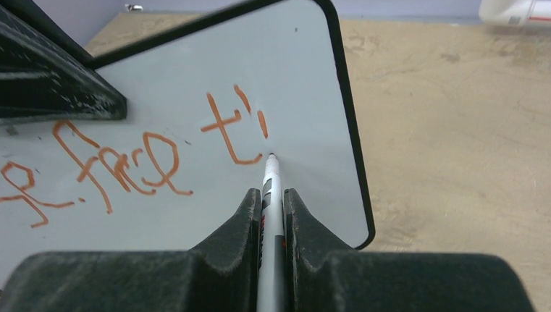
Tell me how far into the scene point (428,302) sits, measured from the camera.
The distance from the camera to point (428,302) is 3.0 centimetres.
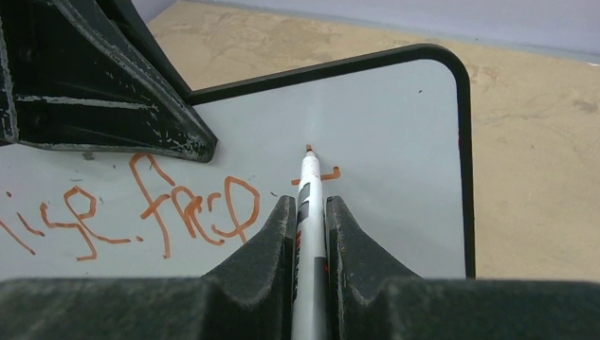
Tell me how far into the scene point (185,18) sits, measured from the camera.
The distance from the camera to point (185,18) is 73.2 centimetres.
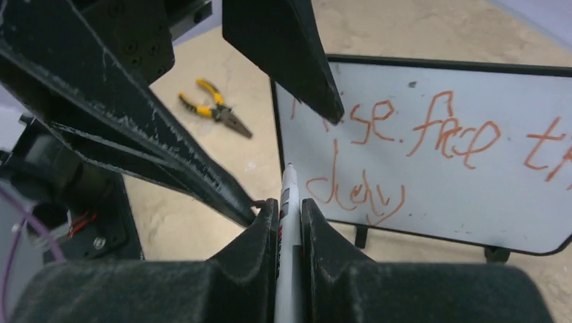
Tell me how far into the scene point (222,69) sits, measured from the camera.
The distance from the camera to point (222,69) is 57.5 centimetres.
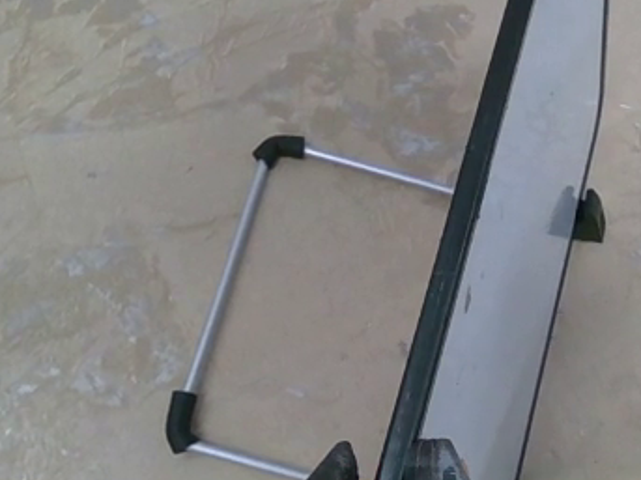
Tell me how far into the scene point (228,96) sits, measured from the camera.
The distance from the camera to point (228,96) is 41.3 centimetres.
